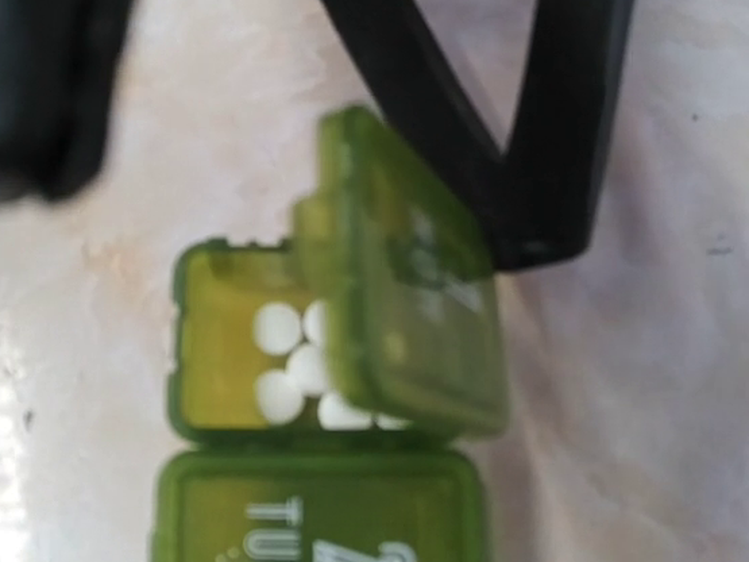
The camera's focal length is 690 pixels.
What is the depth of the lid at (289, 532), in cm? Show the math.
True size ~ 4.1 cm
Opposite edges: (155, 532), (486, 532)
Size in the image = 486 - 155 = 331 px
Depth = focal length * true size / size in the image = 690 * 4.1 / 331 = 8.5 cm
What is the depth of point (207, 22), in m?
0.165
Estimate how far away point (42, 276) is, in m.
0.132
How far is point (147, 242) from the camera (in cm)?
13.4
